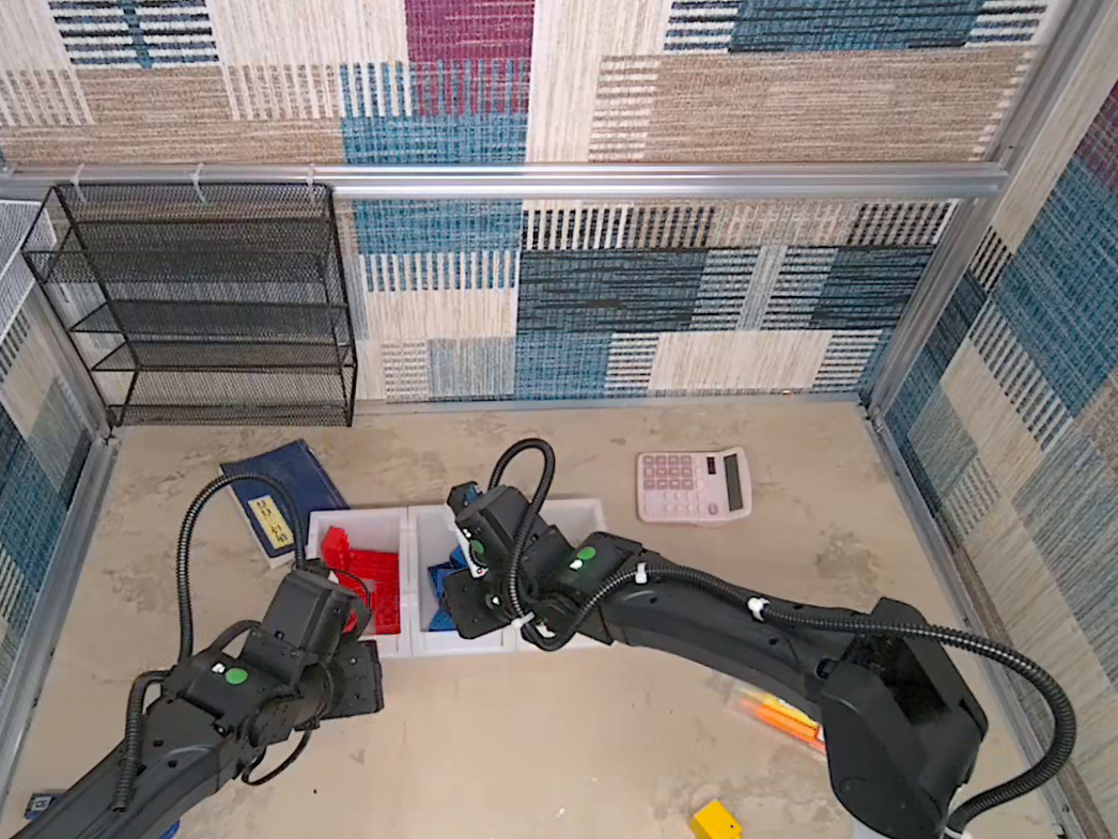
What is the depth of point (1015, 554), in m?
0.976
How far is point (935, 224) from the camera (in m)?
1.045
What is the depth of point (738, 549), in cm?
105.9
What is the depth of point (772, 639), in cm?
52.9
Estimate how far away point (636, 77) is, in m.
0.886
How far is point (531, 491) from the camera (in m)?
1.131
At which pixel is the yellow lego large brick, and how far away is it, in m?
(721, 832), 0.815 m
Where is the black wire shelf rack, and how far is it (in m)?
(188, 303), 1.114 m
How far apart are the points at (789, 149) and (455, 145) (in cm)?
39.5
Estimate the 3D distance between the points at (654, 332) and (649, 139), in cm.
30.0
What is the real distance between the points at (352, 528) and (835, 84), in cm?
75.2
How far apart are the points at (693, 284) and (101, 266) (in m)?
0.791
